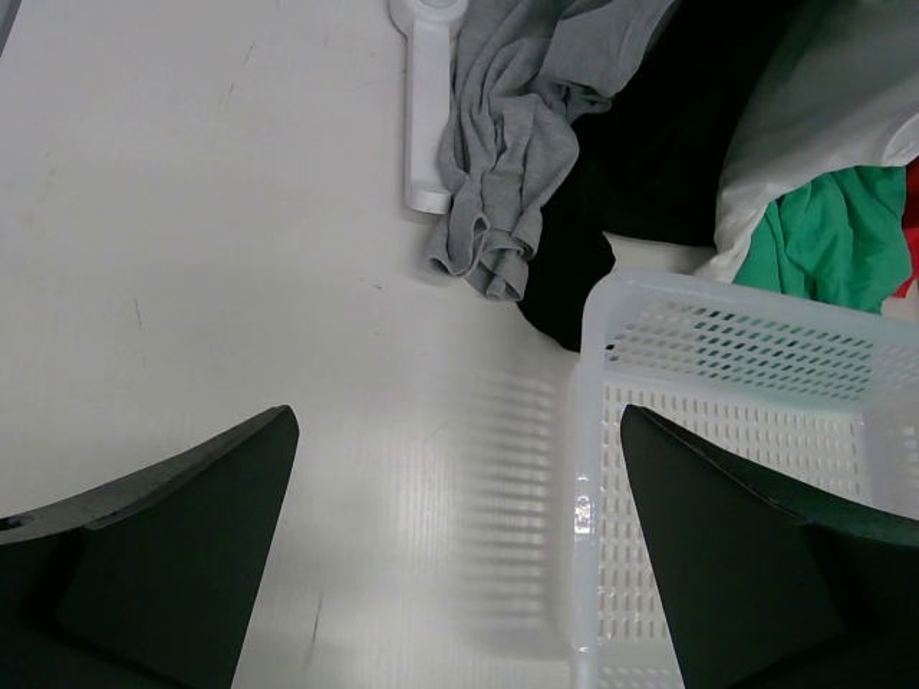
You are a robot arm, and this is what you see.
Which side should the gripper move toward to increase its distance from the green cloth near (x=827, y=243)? Left.
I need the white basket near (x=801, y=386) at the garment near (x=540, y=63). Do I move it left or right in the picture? Left.
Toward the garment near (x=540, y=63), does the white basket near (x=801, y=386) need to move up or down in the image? Up.
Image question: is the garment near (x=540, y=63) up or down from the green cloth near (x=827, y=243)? Up.
